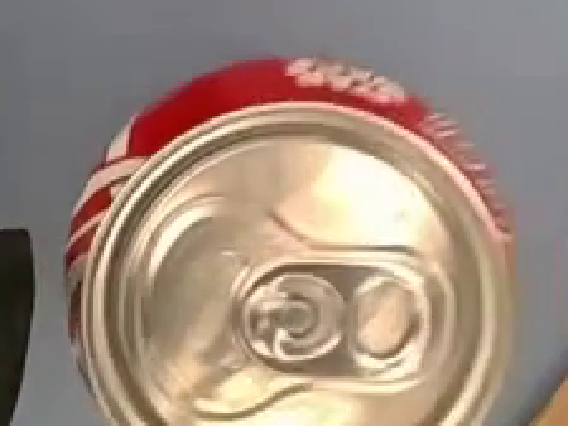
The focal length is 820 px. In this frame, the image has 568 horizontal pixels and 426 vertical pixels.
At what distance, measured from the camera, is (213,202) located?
103mm

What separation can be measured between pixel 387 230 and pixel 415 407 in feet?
0.078

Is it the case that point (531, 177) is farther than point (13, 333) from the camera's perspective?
Yes

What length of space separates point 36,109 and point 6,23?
0.023 m

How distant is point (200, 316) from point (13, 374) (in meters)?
0.024

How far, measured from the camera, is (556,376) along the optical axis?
236mm

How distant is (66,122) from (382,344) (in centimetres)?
13.0

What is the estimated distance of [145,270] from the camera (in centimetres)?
10.4

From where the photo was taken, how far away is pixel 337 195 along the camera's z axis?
0.104m

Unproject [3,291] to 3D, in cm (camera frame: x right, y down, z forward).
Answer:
(-3.1, 0.9, 9.1)

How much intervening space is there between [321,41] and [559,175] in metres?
0.074

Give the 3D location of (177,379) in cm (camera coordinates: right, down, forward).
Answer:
(-1.4, 2.1, 10.6)

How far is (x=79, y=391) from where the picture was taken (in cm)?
22.4

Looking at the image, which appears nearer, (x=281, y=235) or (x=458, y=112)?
(x=281, y=235)

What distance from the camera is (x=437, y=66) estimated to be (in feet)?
0.712

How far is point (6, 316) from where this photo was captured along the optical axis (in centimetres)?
9.3

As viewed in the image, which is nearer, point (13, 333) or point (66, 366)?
point (13, 333)

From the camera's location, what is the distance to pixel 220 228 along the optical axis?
104 mm

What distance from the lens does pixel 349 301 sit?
10.7 cm

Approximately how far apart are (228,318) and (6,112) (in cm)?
12.8

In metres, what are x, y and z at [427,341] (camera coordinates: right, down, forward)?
(0.018, 0.016, 0.109)
